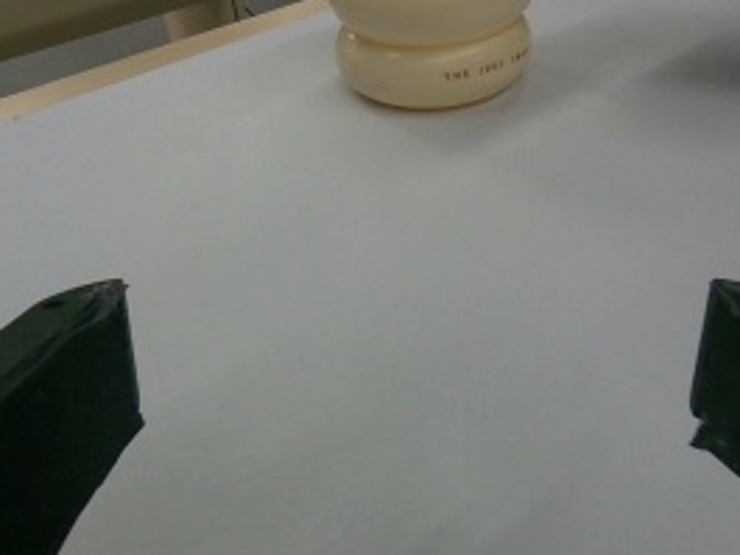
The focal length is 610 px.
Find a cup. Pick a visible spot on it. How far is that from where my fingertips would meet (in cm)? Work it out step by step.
Where the fingertips would meet: pixel (417, 299), depth ≈ 11.4 cm
Cup: pixel (437, 20), depth ≈ 28.0 cm
Ahead = object depth − fingertip depth = 28.0 − 11.4 = 16.6 cm
Right of the fingertips ≈ 2.3 cm
Down from the fingertips ≈ -11.8 cm
Straight-line distance = √(ahead² + right² + down²) = √(16.6² + 2.3² + (-11.8)²) = 20.5 cm
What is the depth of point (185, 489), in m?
0.162
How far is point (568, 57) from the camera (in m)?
0.358
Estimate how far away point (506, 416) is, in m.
0.173
